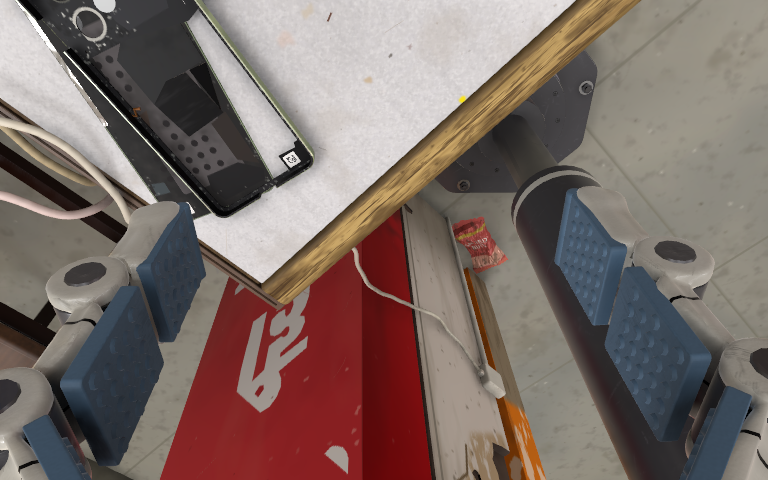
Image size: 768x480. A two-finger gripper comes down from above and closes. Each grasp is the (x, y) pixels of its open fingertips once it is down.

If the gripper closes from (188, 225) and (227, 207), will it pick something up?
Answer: No

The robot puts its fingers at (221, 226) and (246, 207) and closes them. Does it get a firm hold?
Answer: No

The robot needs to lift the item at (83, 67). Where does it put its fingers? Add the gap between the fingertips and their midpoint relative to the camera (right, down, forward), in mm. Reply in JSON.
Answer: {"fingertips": [[144, 161], [171, 127]], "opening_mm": 29, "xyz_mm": [-134, -56, 327]}

